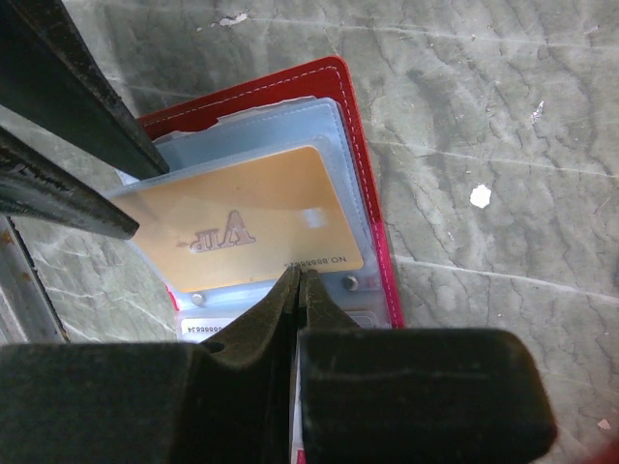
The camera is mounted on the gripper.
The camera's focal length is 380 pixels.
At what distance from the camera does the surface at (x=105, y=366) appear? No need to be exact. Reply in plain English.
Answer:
Somewhere near 3 cm.
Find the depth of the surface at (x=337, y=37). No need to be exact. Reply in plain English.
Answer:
13 cm or so.
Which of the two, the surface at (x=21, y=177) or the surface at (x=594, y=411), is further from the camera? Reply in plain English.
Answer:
The surface at (x=594, y=411) is the farther one.
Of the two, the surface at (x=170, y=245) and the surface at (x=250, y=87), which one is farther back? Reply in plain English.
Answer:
The surface at (x=170, y=245) is the farther one.
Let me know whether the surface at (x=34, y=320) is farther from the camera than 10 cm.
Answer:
yes
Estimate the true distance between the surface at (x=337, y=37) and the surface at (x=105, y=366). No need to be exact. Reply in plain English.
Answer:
Roughly 12 cm in a straight line.
